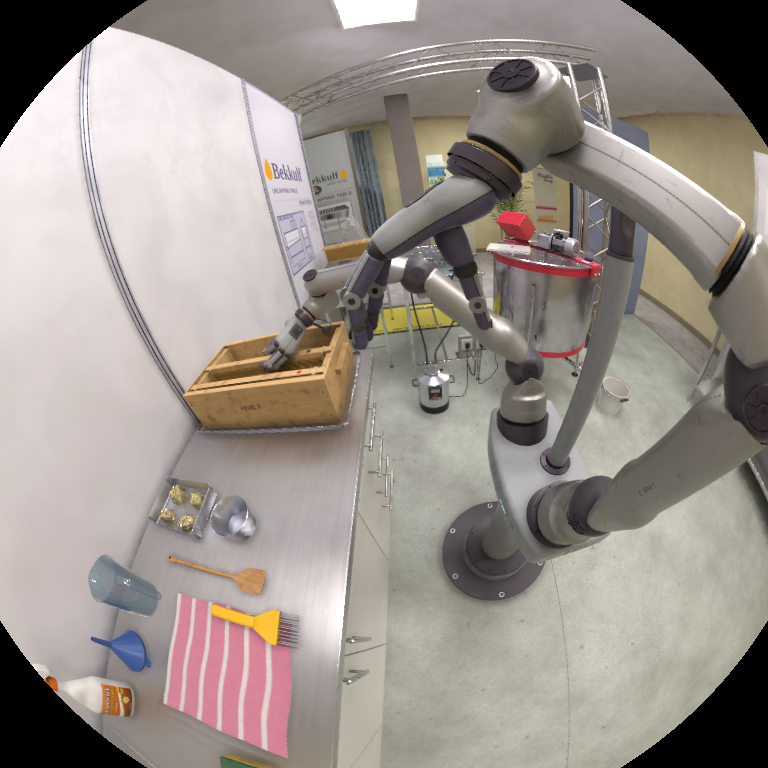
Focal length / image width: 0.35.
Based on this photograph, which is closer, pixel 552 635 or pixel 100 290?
pixel 100 290

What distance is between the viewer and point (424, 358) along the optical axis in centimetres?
249.9

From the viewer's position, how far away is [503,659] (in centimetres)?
66.1

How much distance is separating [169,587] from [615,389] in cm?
265.7

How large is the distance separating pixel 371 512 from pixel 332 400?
434mm

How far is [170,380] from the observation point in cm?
70.2

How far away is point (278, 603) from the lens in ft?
1.196

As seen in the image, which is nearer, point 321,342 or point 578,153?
point 578,153

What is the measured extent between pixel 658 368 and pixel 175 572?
3637mm

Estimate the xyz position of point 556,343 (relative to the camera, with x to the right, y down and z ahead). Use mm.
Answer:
(1088, -255, 1464)

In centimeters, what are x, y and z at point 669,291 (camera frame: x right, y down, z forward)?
(448.9, -145.5, 237.9)

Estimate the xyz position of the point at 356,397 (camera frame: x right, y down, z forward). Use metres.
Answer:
(-0.081, 0.040, 0.797)

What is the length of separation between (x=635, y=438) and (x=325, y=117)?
604.2 cm

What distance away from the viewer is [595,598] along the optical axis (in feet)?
2.398

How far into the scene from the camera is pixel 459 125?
3.681 m

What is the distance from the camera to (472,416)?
1850mm

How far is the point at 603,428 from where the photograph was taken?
4.893 ft

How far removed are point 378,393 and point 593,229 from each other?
9.899ft

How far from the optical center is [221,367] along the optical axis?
31.07 inches

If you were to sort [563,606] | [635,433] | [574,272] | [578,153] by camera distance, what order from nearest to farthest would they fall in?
[578,153], [563,606], [574,272], [635,433]

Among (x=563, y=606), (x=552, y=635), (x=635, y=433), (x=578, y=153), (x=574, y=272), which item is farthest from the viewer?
(x=635, y=433)

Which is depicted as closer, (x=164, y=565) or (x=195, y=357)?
(x=164, y=565)

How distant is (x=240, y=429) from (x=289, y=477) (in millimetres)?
282
